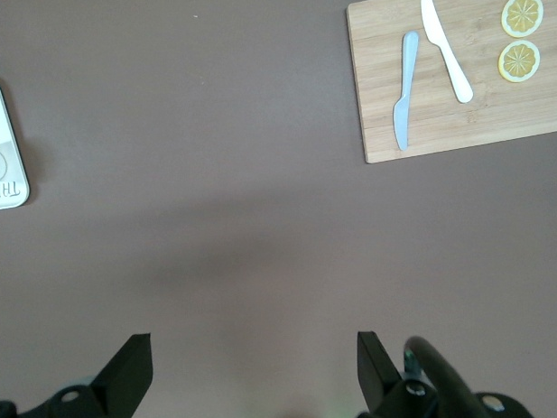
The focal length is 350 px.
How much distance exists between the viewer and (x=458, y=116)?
0.55m

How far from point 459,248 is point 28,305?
786 millimetres

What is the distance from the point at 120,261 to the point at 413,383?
1.960 ft

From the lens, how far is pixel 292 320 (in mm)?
631

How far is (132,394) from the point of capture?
0.13m

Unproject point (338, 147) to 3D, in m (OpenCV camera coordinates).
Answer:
(0.098, -0.100, 0.569)

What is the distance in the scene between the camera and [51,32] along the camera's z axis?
0.55 m

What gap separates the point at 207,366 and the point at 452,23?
711 millimetres

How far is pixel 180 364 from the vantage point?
0.66m

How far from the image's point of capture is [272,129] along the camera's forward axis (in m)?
0.57

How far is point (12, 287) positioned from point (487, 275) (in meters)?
0.85

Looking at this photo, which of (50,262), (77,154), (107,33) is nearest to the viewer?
(107,33)

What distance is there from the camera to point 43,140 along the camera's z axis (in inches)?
22.89

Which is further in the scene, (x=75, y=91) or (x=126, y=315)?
(x=126, y=315)

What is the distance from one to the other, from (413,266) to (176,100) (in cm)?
48.6

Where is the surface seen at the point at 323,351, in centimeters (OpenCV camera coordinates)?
(8.3, 26.3, 64.0)

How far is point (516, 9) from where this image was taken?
516mm

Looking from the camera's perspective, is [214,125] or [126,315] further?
[126,315]

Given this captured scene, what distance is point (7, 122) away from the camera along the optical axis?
1.874ft

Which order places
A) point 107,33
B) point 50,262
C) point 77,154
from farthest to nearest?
point 50,262 → point 77,154 → point 107,33

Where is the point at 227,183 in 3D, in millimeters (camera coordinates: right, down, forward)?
(-85, -42, 587)

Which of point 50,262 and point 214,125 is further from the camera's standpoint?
point 50,262

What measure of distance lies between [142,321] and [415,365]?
608 mm
